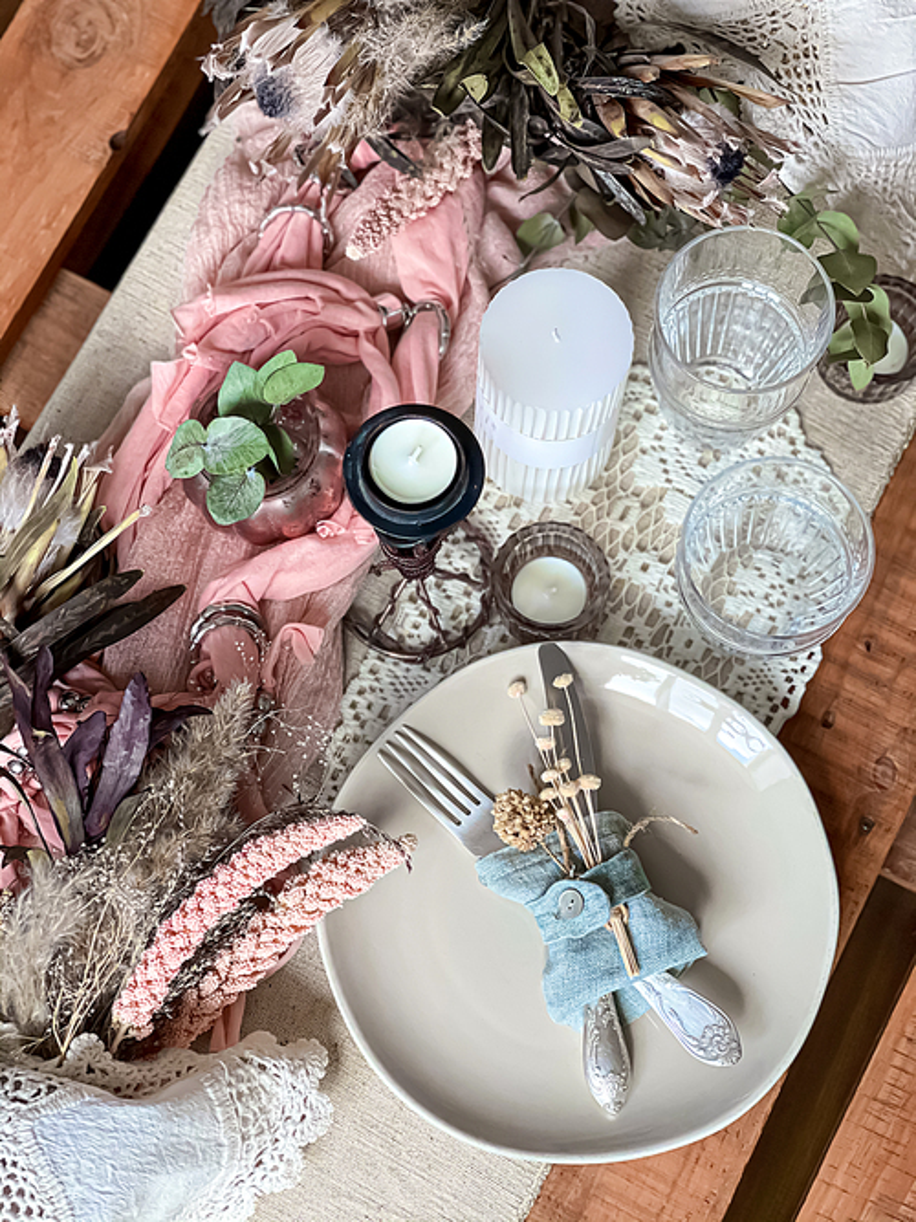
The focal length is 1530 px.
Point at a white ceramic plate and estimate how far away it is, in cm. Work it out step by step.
Pixel: (490, 951)
Endpoints: (391, 1087), (783, 750)
Apparent size = √((783 - 391)² + (1087 - 750)²) = 517 px
Real size ≈ 25.8 cm
Distance from the camera = focal length · real size / apparent size = 1530 · 25.8 / 517 = 76.4 cm
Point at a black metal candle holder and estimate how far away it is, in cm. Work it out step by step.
Pixel: (420, 539)
Endpoints: (414, 403), (422, 662)
Apparent size = √((422 - 414)² + (662 - 403)²) = 259 px
Real size ≈ 11.4 cm
Distance from the camera = focal length · real size / apparent size = 1530 · 11.4 / 259 = 67.3 cm
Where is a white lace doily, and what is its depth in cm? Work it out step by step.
Pixel: (636, 578)
Endpoints: (332, 739), (823, 460)
Apparent size = √((823 - 332)² + (739 - 460)²) = 565 px
Real size ≈ 30.6 cm
Distance from the camera = focal length · real size / apparent size = 1530 · 30.6 / 565 = 82.9 cm
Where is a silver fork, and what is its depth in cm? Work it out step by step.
Pixel: (482, 840)
Endpoints: (402, 726), (625, 1096)
Apparent size = √((625 - 402)² + (1096 - 726)²) = 432 px
Real size ≈ 21.8 cm
Distance from the camera = focal length · real size / apparent size = 1530 · 21.8 / 432 = 77.2 cm
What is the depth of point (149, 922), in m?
0.695
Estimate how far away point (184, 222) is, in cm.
88.9
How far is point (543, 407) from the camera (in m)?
0.753
